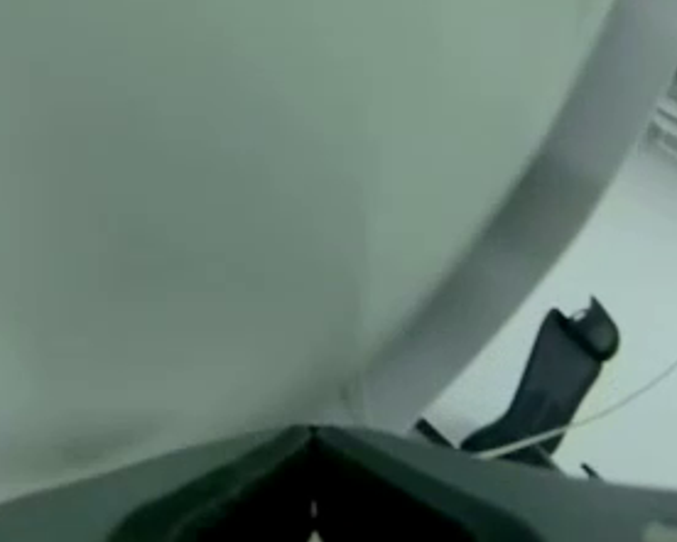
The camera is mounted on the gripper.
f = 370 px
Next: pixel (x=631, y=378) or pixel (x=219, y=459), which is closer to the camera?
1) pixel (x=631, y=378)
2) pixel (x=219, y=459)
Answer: 2) pixel (x=219, y=459)
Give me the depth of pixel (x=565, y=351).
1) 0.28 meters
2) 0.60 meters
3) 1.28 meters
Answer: 3) 1.28 meters
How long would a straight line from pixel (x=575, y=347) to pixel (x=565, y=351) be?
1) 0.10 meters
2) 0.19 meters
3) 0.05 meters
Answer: 3) 0.05 meters
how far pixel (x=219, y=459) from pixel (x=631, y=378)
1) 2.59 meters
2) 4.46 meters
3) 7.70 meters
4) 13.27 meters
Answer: 1) 2.59 meters
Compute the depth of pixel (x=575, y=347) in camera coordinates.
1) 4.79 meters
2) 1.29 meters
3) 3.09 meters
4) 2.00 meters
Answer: 2) 1.29 meters
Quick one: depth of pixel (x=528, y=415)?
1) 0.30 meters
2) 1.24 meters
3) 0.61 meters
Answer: 2) 1.24 meters
